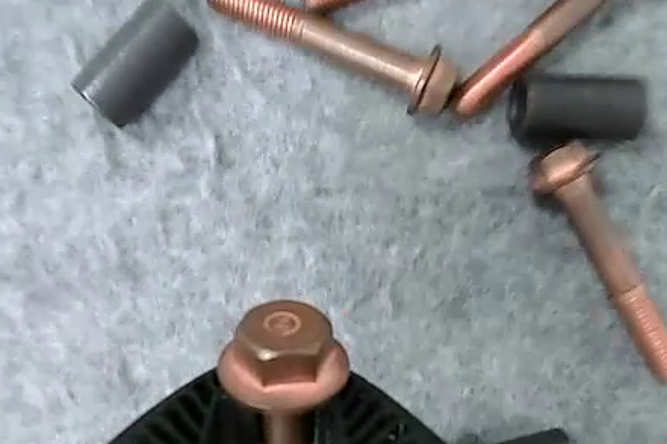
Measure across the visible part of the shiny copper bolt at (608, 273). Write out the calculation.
Physical size ≈ 7.3 cm
Endpoints: (554, 152), (653, 374)
Size in the image = √((653 - 554)² + (374 - 152)²) = 243 px
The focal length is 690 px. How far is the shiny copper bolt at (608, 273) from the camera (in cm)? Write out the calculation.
Depth = focal length · physical size / size in the image = 690 · 7.3 / 243 = 20.7 cm
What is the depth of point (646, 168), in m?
0.214
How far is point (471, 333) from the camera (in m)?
0.212
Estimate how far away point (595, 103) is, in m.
0.201
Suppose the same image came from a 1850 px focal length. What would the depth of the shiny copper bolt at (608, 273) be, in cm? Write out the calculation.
Depth = focal length · physical size / size in the image = 1850 · 7.3 / 243 = 55.6 cm
